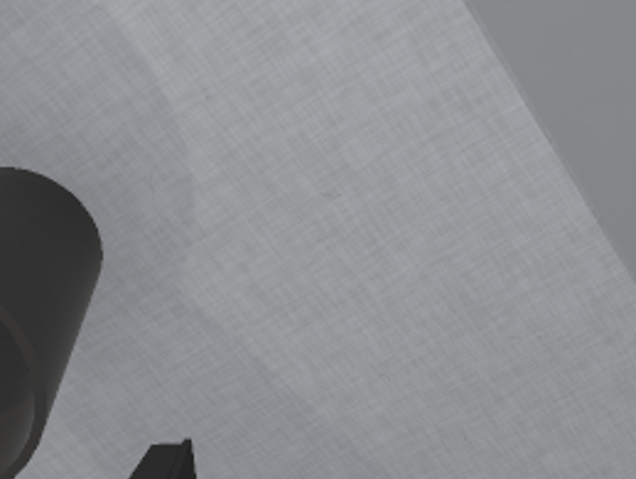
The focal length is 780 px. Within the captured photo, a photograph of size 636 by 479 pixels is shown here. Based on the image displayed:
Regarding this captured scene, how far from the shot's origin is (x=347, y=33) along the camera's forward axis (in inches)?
9.38

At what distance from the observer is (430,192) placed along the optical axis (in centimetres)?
25.9

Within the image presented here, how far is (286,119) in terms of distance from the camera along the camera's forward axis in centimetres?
25.3

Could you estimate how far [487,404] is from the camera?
295mm

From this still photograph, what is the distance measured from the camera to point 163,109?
0.255 meters

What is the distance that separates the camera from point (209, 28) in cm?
24.2

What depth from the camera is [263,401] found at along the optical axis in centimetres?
30.3

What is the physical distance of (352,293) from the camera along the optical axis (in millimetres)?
279

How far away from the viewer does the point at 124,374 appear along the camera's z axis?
30.2cm
